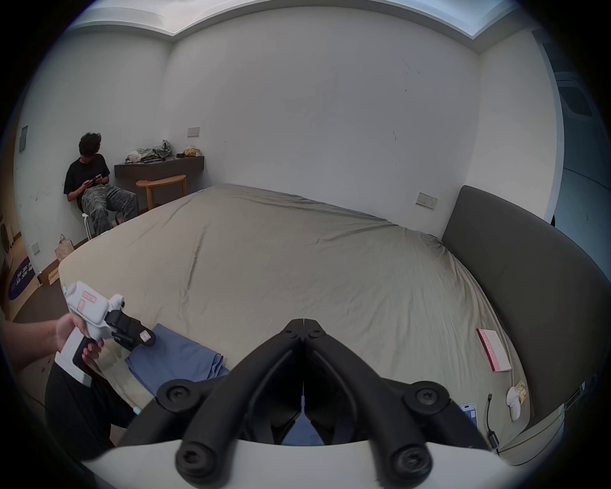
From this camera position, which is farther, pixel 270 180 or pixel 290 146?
pixel 270 180

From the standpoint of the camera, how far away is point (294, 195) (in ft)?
4.60

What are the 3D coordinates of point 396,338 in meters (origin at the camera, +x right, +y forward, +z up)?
(0.255, 0.420, -0.261)

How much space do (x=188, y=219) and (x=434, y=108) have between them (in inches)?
69.81

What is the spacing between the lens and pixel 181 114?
126.1 centimetres

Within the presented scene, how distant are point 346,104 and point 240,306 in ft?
4.54

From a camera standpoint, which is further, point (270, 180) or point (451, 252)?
point (270, 180)

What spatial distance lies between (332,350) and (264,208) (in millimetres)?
1084

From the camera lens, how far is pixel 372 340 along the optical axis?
41.1cm

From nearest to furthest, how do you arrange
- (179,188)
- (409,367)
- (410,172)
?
(409,367)
(410,172)
(179,188)

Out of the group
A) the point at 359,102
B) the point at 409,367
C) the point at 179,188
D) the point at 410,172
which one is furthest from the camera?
the point at 179,188

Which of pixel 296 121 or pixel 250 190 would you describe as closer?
pixel 296 121

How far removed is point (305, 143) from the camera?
47.98 inches

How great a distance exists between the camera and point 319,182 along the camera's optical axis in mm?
1333

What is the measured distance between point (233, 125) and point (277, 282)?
145.0 cm

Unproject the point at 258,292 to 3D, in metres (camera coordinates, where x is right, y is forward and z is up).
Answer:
(-0.136, 0.500, -0.137)

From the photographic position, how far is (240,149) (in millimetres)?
1348

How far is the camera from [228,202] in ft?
3.54

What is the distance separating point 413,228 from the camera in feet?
4.25

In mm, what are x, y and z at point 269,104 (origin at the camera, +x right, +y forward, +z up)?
(-284, 1126, 1100)

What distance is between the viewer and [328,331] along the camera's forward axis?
42.2 cm

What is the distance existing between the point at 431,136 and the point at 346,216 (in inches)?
36.20

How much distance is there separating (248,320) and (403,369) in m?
0.41
